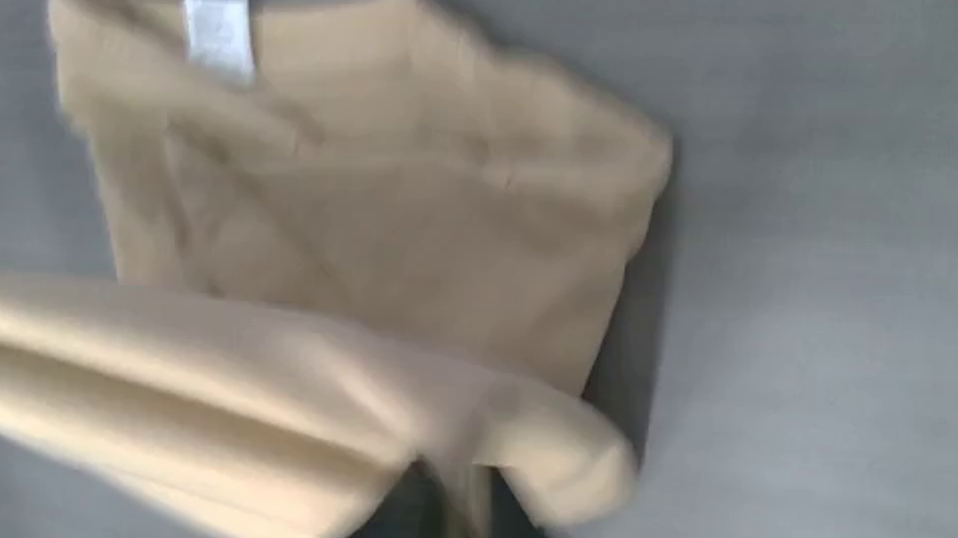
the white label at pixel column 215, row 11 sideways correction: 9 cm to the left
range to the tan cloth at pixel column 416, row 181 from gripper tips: 16 cm
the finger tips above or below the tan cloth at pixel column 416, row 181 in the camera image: below
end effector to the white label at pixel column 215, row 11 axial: 21 cm
